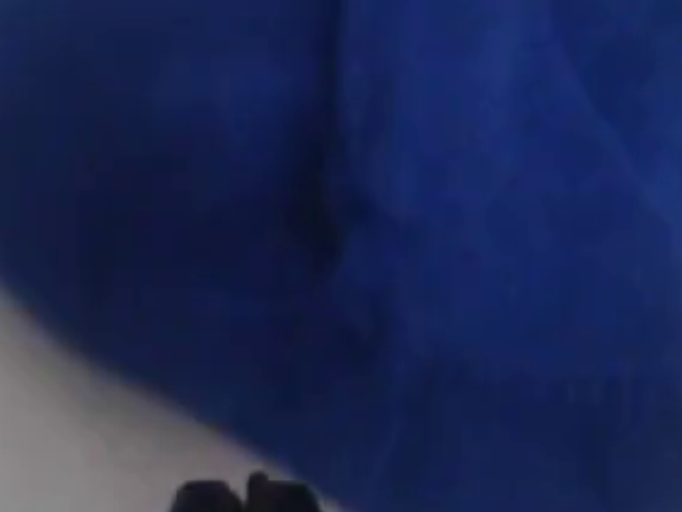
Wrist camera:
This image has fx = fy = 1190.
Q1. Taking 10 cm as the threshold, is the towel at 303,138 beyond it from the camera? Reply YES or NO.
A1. YES

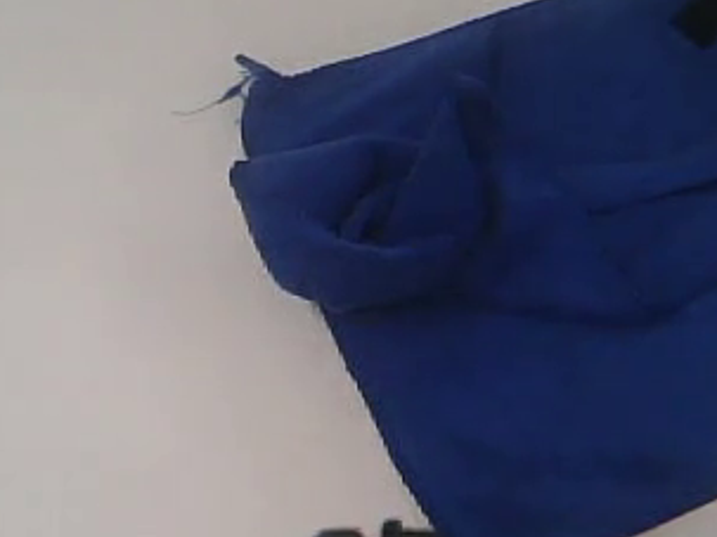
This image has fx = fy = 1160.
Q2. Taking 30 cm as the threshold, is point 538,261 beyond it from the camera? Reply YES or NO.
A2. YES

